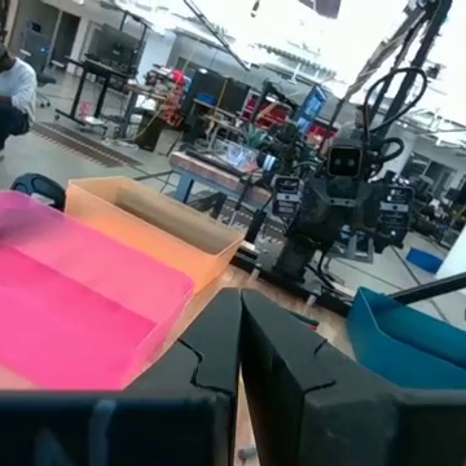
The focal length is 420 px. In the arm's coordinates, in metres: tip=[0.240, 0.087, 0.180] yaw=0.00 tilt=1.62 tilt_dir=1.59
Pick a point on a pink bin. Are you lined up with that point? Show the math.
Pink bin: at (62, 302)
Spot straight below the gripper: below the picture
Error right in the picture ≈ -0.104 m
Error up in the picture ≈ 0.316 m
Picture right, in the arm's axes = (cos(yaw), sin(yaw)) = (cos(0.00), sin(0.00)) = (1.000, 0.000)
Picture up, in the arm's axes = (-sin(yaw), cos(yaw)) = (0.000, 1.000)
Move = error right * picture right + error up * picture up = -0.104 * (1.000, 0.000) + 0.316 * (0.000, 1.000) = (-0.104, 0.316) m
Goal = tip + move = (0.240, 0.087) + (-0.104, 0.316) = (0.136, 0.403) m
Distance to move = sqrt((-0.104)^2 + 0.316^2) = 0.333 m
Lined up (within 0.02 m)? 0.333 >= 0.02, so no
